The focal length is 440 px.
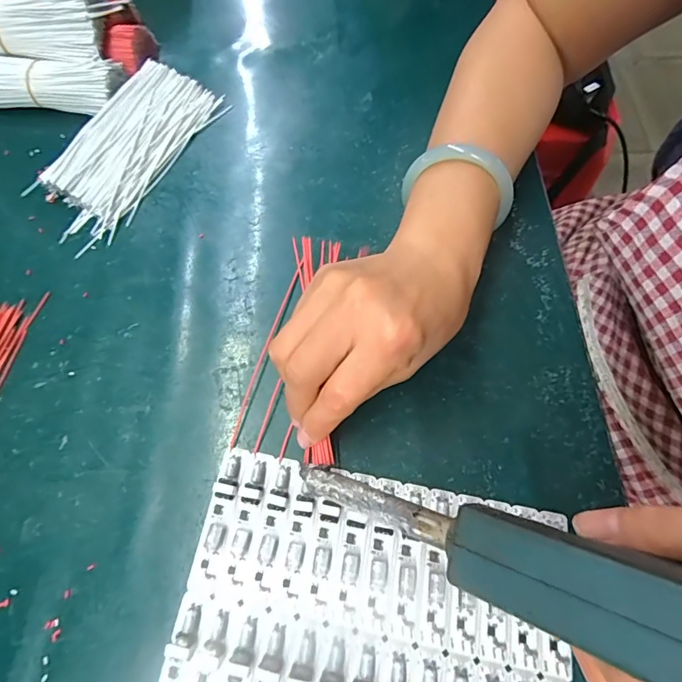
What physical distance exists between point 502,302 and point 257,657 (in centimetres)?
24.7

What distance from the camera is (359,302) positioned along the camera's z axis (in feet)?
0.669

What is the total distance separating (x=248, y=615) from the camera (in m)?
0.227

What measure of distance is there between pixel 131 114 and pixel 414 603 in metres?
0.388

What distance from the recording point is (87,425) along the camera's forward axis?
0.264m

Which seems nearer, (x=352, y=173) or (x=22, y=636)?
(x=22, y=636)

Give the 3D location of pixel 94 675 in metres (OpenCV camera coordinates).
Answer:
(-0.122, 0.165, 0.217)

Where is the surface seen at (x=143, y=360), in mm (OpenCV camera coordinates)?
(-128, 12, 281)

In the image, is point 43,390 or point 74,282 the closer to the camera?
point 43,390

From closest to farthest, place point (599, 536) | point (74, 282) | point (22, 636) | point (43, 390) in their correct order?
point (599, 536) → point (22, 636) → point (43, 390) → point (74, 282)

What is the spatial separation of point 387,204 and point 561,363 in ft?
0.534

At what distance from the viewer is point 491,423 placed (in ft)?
0.878

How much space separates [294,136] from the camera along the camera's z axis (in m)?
0.352

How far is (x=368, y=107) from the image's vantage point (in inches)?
14.31

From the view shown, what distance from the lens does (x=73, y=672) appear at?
21.7cm

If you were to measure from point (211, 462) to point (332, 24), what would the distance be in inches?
15.63

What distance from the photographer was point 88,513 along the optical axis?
0.807 ft

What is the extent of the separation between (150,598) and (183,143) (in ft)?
1.041

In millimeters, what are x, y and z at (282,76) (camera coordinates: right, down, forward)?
(-52, -234, 379)

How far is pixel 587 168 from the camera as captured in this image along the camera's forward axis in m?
0.685

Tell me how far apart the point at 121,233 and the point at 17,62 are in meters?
0.181

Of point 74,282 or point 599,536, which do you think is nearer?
point 599,536

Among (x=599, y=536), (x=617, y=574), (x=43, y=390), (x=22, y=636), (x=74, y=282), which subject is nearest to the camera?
(x=617, y=574)
